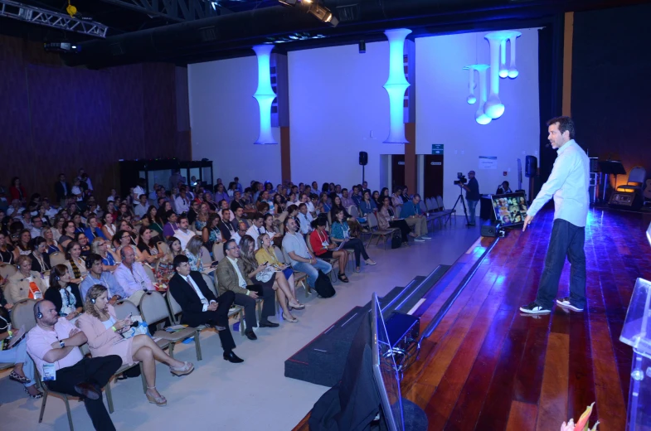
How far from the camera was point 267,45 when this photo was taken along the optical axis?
10906 millimetres

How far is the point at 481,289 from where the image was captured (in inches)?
203

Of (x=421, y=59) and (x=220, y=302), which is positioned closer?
(x=220, y=302)

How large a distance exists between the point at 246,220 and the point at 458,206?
330 inches

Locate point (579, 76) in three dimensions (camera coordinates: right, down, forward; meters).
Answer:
(6.10, -3.34, 12.29)

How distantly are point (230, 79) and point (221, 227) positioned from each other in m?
11.0

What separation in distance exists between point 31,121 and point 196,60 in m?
6.58

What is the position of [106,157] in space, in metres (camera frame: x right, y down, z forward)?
(-7.14, -1.88, 16.69)

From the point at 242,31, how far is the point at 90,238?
16.1 feet

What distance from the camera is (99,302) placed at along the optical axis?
4.64m

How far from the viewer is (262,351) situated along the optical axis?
19.0 ft

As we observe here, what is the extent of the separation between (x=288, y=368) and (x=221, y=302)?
124cm

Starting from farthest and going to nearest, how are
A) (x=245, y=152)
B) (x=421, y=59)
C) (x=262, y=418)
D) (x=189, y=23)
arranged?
(x=245, y=152) > (x=421, y=59) > (x=189, y=23) > (x=262, y=418)

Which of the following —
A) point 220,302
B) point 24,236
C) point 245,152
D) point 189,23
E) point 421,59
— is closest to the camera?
point 220,302

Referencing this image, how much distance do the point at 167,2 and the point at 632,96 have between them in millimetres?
10755

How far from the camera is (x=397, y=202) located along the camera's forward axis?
13.0 metres

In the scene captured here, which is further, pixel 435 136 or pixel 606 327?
pixel 435 136

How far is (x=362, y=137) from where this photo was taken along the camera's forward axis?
1670 centimetres

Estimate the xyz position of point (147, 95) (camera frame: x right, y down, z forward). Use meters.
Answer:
(-6.24, -4.20, 17.91)

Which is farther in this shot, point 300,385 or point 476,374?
point 300,385

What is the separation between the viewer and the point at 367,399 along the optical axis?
2363 millimetres

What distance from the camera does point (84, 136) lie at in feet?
52.3

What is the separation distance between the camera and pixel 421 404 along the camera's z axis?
3.04m
